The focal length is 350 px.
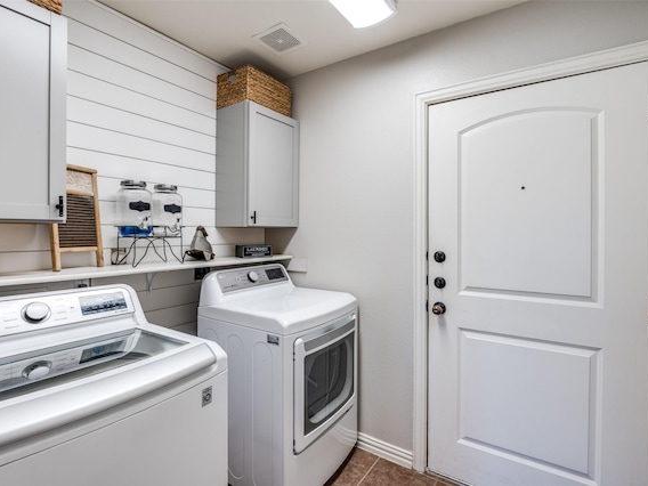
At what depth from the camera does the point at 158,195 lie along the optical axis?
1.95m

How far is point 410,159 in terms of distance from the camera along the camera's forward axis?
6.72 ft

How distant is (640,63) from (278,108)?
1.91 m

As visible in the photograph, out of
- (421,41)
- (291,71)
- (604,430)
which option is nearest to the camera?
(604,430)

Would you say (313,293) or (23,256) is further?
(313,293)

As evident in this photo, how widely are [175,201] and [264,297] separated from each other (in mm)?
750

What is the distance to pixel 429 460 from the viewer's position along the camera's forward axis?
201 cm

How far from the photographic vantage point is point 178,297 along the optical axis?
213cm

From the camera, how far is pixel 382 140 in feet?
7.08

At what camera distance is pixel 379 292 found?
2.18 meters

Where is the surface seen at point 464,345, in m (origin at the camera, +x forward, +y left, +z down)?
(1.92, -0.77, 0.56)

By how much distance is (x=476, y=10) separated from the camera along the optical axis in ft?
5.91

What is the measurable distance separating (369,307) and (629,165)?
146 centimetres

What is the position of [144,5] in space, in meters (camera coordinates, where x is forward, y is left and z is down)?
(1.77, 0.90, -1.19)

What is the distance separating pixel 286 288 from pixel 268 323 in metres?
0.70

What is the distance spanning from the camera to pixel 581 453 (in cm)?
163

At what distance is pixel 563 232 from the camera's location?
1.66 metres

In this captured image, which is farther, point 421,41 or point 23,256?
point 421,41

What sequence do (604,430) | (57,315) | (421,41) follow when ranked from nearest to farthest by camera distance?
(57,315) → (604,430) → (421,41)

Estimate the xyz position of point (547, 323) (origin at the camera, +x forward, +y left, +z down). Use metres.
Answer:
(1.70, -1.09, 0.39)

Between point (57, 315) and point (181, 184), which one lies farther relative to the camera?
point (181, 184)

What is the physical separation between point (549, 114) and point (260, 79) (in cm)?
165

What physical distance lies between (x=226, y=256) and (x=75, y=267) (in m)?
0.91
